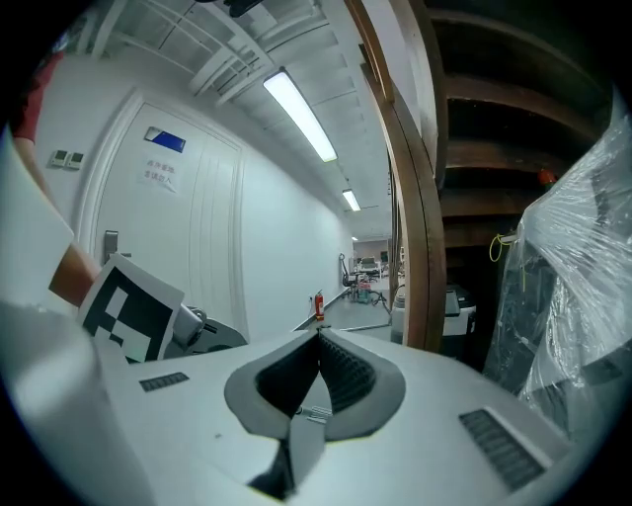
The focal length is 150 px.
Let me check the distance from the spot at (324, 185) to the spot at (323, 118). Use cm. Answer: The distance is about 170.6 cm.
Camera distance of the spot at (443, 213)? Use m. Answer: That's 0.690 m.
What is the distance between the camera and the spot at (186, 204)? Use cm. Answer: 86.3 cm or so.
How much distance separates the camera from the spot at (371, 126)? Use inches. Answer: Looks like 64.7 in.
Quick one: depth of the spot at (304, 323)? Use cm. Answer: Estimated at 218.9 cm.
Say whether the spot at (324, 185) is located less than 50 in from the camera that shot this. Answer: No.
